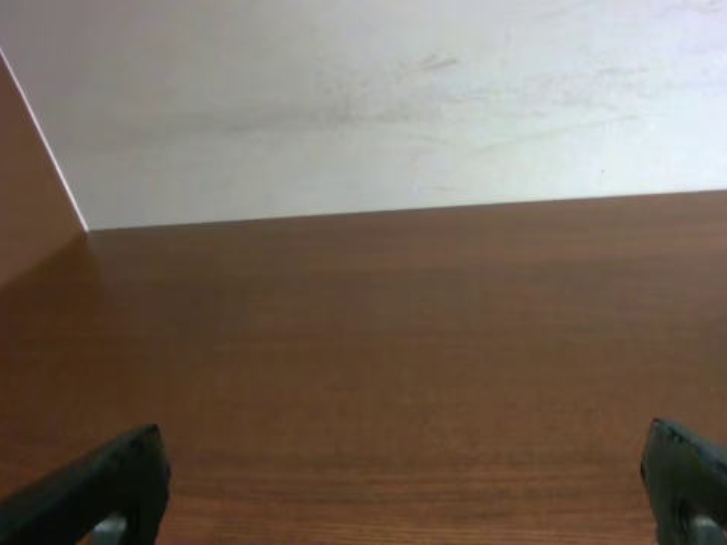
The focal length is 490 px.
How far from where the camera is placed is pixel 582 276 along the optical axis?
0.444 metres

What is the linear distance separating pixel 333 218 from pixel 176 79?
0.832 feet

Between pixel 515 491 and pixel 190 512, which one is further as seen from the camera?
pixel 190 512

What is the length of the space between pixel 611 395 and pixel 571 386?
26 mm

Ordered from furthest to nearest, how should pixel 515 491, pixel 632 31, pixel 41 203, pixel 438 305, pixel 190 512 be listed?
pixel 41 203, pixel 632 31, pixel 438 305, pixel 190 512, pixel 515 491

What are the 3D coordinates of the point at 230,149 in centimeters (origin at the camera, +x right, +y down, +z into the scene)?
(-16.9, -15.9, 65.3)

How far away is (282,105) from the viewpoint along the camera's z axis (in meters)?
0.611

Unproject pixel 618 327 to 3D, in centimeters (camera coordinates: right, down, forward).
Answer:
(20.4, 4.4, 37.4)

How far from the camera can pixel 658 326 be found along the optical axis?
1.200 ft

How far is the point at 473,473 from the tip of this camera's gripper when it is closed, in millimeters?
219

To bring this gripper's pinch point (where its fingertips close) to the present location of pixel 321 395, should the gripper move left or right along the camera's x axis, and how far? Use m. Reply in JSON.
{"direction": "left", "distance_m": 0.038}

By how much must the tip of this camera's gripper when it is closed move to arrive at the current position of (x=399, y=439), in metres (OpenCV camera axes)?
(0.016, 0.075, 0.225)

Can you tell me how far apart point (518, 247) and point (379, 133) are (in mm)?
224

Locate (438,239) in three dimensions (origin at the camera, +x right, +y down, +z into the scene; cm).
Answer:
(8.7, -3.7, 55.7)

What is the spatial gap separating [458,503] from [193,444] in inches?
7.42

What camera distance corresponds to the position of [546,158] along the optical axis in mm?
577

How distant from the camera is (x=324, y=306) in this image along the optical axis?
476 mm

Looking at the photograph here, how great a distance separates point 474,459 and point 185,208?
56.1cm

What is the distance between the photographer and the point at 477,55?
0.537m

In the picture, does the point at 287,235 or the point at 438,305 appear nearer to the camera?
the point at 438,305

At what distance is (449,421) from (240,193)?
46.9cm

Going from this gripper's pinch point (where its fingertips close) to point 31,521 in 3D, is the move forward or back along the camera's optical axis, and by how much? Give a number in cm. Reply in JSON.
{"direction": "back", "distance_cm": 2.8}

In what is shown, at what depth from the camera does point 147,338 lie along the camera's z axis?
1.573ft

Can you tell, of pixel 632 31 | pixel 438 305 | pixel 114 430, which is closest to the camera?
pixel 114 430

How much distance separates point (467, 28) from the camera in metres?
0.526

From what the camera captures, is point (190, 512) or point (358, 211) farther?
point (358, 211)

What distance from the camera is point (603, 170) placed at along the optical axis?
22.38 inches
